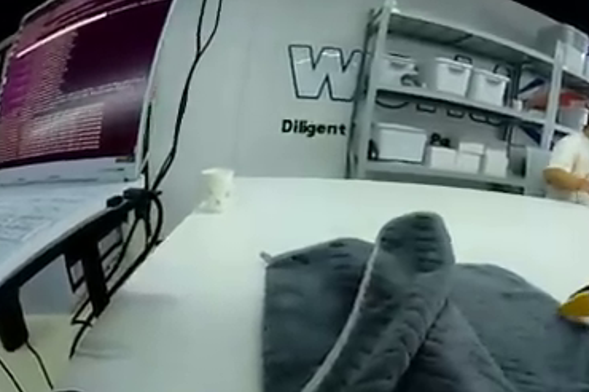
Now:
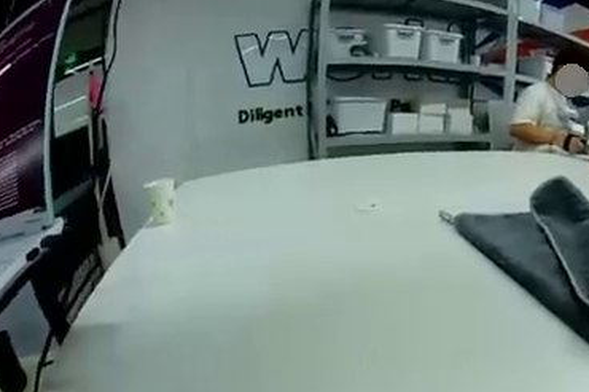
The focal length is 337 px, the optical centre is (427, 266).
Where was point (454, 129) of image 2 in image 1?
[489, 170]
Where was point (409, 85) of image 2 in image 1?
[452, 121]
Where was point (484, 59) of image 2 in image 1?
[526, 105]
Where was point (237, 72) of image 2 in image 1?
[287, 81]
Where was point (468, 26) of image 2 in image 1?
[514, 70]
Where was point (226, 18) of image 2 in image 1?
[284, 26]
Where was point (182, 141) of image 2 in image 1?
[223, 138]
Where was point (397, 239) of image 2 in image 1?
hidden
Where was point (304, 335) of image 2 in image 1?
hidden
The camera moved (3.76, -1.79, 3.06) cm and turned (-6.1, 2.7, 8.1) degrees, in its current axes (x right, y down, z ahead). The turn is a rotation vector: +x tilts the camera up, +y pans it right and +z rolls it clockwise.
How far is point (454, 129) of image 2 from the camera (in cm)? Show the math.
Same point in image 1: (489, 170)
Lens distortion: too large to triangulate
Depth by eye ≈ 271.0 cm
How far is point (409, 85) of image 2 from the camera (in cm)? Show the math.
Same point in image 1: (452, 121)
Lens distortion: too large to triangulate
Depth by eye ≈ 270.9 cm
